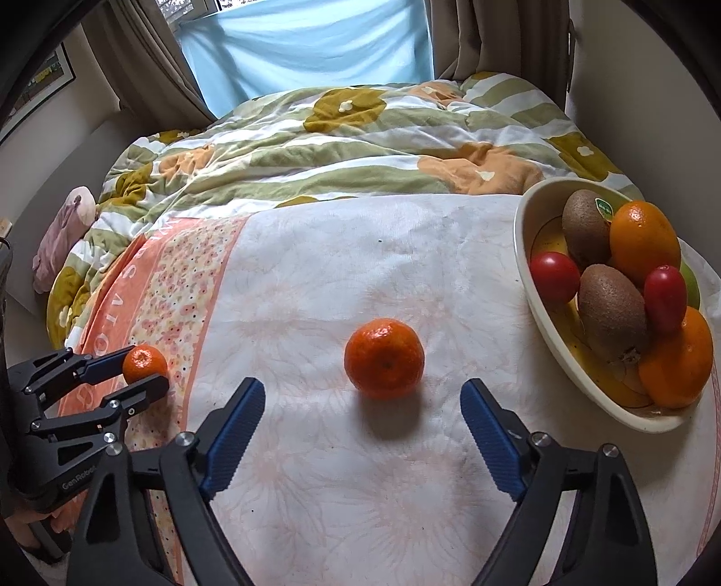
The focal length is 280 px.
(1) Would the tangerine located at (384, 359) make it through a 2cm-wide passage? Write 1 for yes and 0 for no.
Solution: 0
